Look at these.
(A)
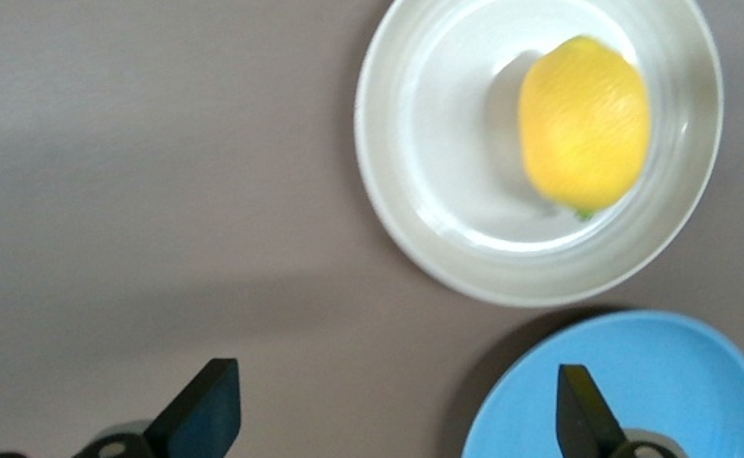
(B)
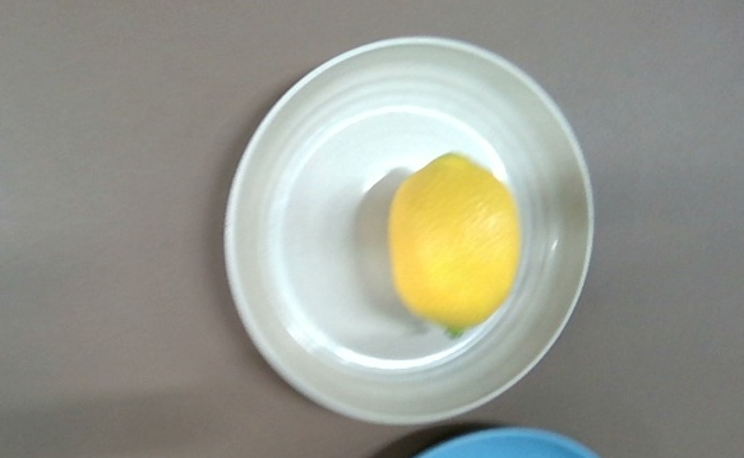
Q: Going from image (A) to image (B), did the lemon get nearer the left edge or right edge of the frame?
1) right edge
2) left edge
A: 2) left edge
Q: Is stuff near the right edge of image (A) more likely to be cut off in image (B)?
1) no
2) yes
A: 1) no
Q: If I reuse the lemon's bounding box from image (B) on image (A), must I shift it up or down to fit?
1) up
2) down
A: 1) up
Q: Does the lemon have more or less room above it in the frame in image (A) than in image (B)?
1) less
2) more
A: 1) less
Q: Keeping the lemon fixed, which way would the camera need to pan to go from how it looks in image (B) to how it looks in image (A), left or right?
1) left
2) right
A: 1) left
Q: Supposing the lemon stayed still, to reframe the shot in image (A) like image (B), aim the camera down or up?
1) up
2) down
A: 1) up
